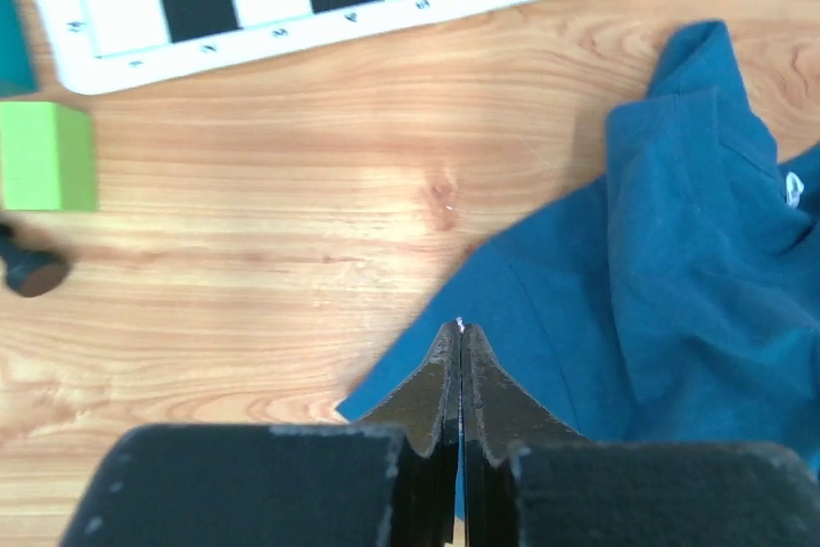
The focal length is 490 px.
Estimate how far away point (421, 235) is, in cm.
26.1
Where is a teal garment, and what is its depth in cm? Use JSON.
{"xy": [700, 312], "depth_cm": 19.6}
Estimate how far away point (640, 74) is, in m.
0.26
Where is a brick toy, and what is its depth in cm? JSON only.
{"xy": [47, 162], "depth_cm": 22.9}
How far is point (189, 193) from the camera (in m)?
0.26
